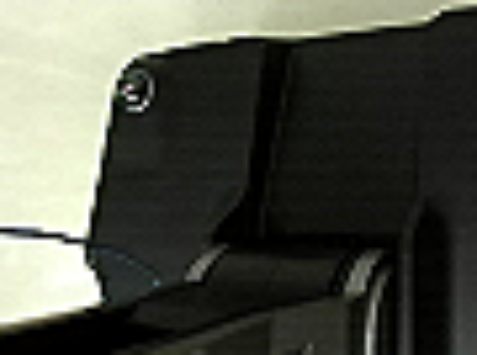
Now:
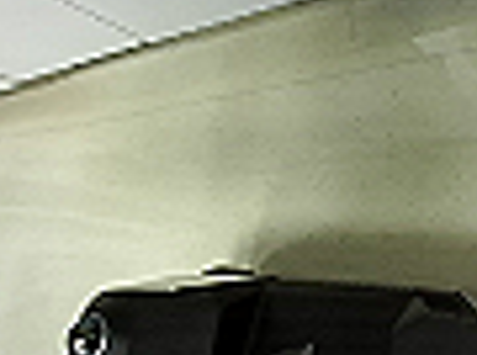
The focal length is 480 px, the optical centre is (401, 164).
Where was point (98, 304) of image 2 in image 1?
[139, 61]
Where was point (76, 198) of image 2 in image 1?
[38, 47]
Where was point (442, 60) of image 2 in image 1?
out of view
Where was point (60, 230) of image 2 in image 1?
[25, 80]
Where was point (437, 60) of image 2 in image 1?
out of view
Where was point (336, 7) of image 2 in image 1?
out of view
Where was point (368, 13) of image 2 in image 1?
out of view
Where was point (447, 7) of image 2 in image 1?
out of view
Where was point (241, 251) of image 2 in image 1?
hidden
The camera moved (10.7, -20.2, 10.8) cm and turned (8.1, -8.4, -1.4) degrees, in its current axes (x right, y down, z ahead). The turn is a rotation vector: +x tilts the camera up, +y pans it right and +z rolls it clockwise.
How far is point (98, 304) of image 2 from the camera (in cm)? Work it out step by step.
In image 1: (139, 61)
Lens distortion: small
With the camera's turn undone = (139, 61) rotated by (-8.1, 8.4, 1.4) degrees = (230, 130)
Parallax in y = 130 − 304 = -174 px
Pixels from centre = 130 − 164 = -34 px
Depth = (focal length × move down − pixels from centre × move ahead) ÷ parallax = (480 × (-20.2) − (-34) × 10.8) ÷ (-174) = (-9696 − (-367.2)) ÷ (-174) = -9328.8 ÷ (-174) = 53.6 cm
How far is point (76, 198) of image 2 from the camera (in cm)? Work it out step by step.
In image 1: (38, 47)
Lens distortion: small
With the camera's turn undone = (38, 47) rotated by (-8.1, 8.4, 1.4) degrees = (147, 117)
Parallax in y = 117 − 198 = -81 px
Pixels from centre = 117 − 164 = -47 px
Depth = (focal length × move down − pixels from centre × move ahead) ÷ parallax = (480 × (-20.2) − (-47) × 10.8) ÷ (-81) = (-9696 − (-507.6)) ÷ (-81) = -9188.4 ÷ (-81) = 113.4 cm
